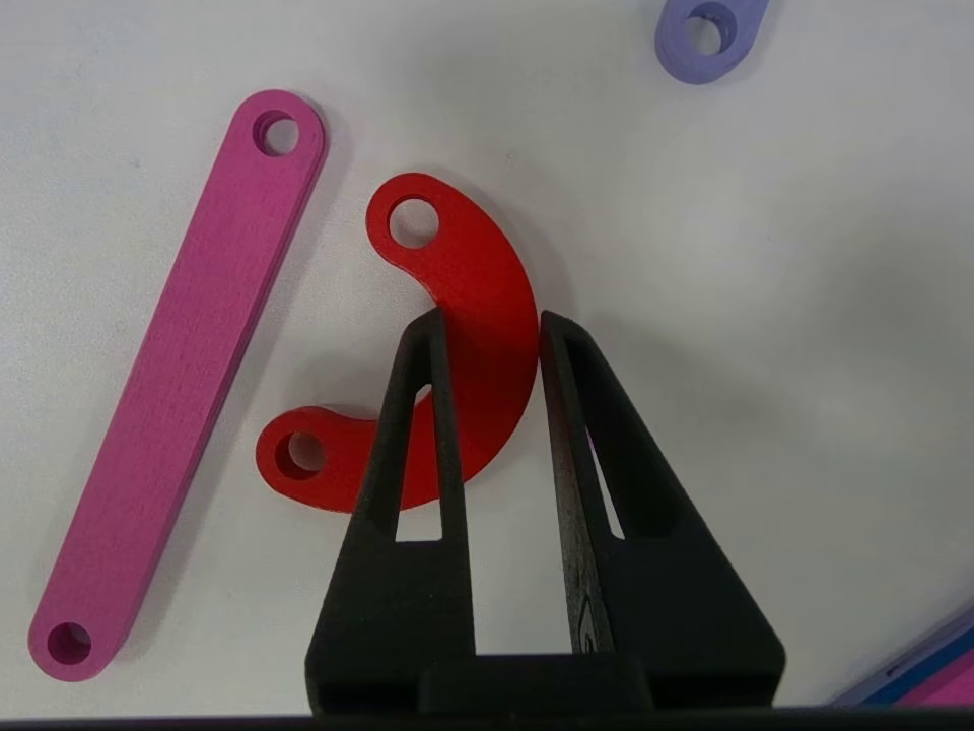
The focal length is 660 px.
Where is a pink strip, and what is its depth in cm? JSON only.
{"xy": [259, 181], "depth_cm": 12.7}
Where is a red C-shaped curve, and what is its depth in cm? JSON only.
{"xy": [467, 267], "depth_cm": 12.3}
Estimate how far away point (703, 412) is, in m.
0.14
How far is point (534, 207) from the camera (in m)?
0.14
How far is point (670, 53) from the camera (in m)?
0.13
